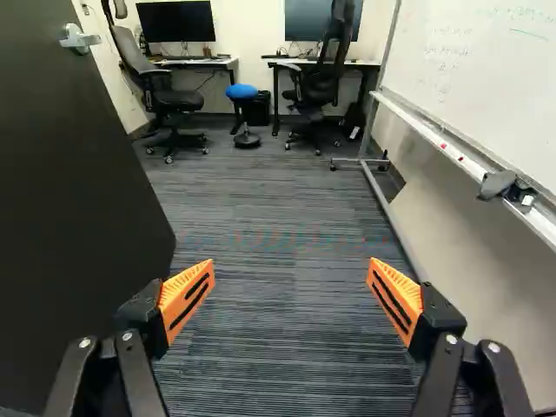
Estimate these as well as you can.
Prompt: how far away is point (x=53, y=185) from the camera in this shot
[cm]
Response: Around 46.2 cm.

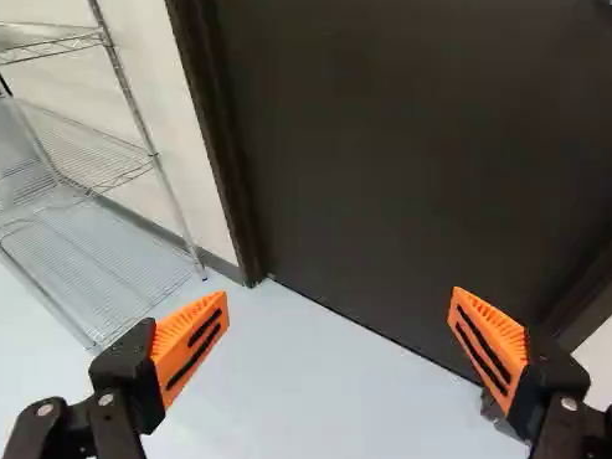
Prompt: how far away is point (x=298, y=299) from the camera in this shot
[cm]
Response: Around 117.1 cm.

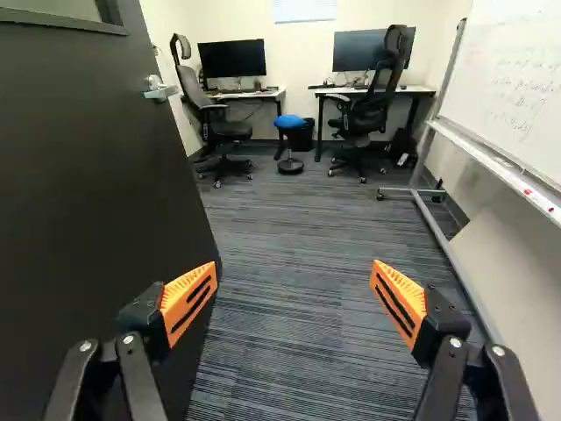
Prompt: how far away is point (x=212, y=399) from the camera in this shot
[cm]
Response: Around 81.7 cm.

